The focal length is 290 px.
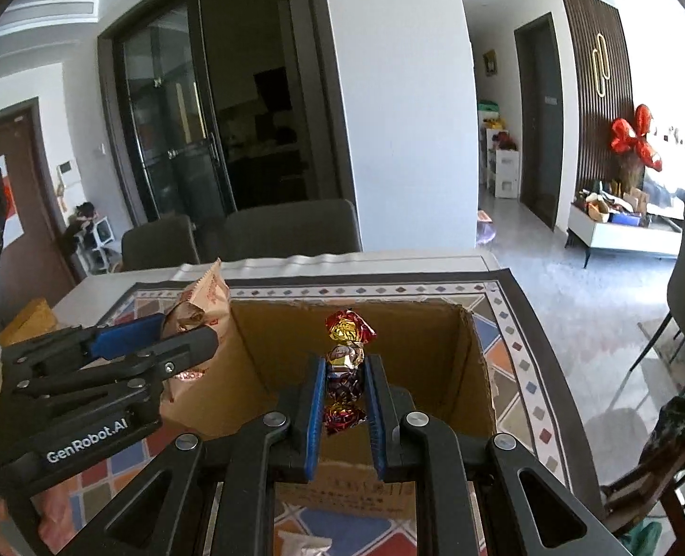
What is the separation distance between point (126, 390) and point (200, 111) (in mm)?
1718

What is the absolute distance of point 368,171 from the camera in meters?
1.27

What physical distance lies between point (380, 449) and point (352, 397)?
46 millimetres

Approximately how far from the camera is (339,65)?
1.02 m

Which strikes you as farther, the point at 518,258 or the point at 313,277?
the point at 518,258

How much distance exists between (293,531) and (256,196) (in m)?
3.55

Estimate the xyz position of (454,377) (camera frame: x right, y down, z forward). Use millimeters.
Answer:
(107, 95, 255)

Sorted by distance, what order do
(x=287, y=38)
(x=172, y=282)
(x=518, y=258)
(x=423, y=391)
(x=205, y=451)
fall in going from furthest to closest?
1. (x=518, y=258)
2. (x=287, y=38)
3. (x=172, y=282)
4. (x=423, y=391)
5. (x=205, y=451)

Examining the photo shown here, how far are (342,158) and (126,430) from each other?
1.33 m

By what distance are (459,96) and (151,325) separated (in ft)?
4.42

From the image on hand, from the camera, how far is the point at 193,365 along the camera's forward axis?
0.12 metres

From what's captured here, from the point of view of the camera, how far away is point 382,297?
0.51 metres

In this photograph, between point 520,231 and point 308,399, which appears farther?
point 520,231

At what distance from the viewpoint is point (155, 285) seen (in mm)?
689

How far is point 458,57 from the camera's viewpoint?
36.24 inches

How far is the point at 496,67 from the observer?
2630mm

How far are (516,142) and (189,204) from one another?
3.38 m

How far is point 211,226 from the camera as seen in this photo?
5.541 feet

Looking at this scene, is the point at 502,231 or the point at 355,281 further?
the point at 502,231

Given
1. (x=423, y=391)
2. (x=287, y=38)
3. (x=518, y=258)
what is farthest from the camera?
(x=518, y=258)

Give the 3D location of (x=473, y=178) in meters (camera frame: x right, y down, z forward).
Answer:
(0.606, -0.464, 1.212)

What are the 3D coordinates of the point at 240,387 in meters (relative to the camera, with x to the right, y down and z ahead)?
(-0.111, 0.118, 0.288)

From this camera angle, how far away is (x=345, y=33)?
3.057 feet
